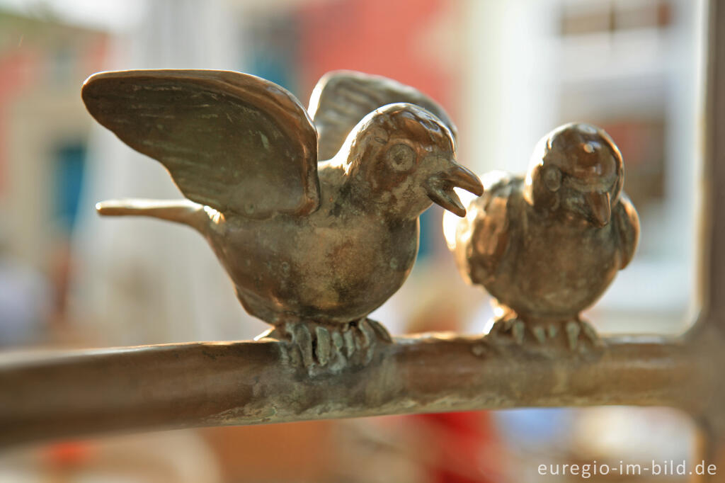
The width across the bronze bird sculpture at (291, 195) works out to 3.3 in.
